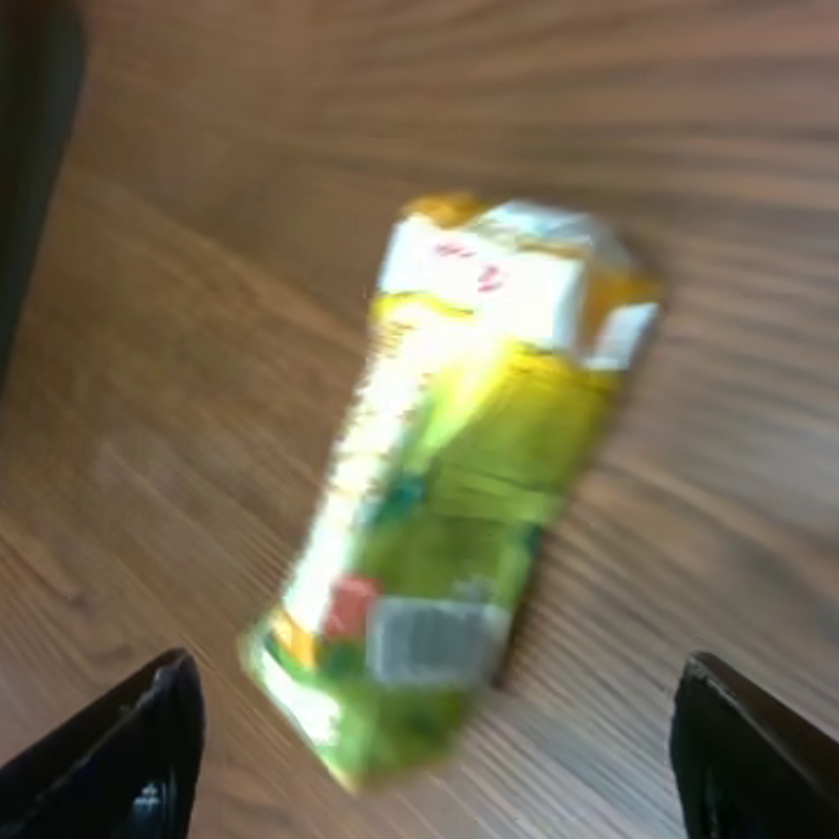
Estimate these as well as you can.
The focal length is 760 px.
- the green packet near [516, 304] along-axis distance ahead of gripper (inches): 3.0
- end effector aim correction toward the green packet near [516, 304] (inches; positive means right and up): [+0.6, +1.1]
